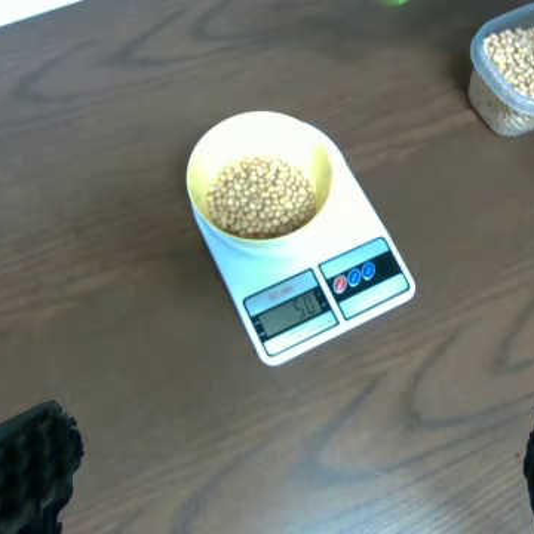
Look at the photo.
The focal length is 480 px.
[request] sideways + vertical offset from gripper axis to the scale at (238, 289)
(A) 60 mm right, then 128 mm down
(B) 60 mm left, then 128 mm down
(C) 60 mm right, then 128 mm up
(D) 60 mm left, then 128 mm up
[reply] B
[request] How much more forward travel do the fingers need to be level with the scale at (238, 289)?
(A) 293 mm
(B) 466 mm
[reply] A
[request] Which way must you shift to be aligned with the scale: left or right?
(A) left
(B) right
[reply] A
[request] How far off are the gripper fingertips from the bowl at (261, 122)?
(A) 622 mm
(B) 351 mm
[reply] B
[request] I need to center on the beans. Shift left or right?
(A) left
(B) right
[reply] A
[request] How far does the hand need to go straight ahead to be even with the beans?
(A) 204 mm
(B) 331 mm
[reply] B
